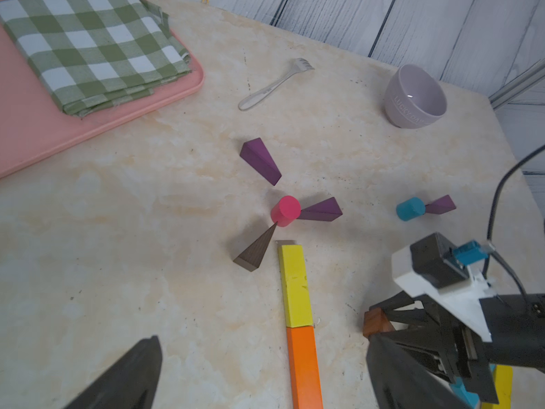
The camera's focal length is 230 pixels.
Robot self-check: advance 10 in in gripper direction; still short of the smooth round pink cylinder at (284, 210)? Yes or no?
No
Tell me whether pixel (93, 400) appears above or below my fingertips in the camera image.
Below
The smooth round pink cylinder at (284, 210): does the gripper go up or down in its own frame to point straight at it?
Down
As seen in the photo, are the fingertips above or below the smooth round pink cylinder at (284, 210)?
Below
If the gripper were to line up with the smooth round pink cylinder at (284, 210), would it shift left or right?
Right
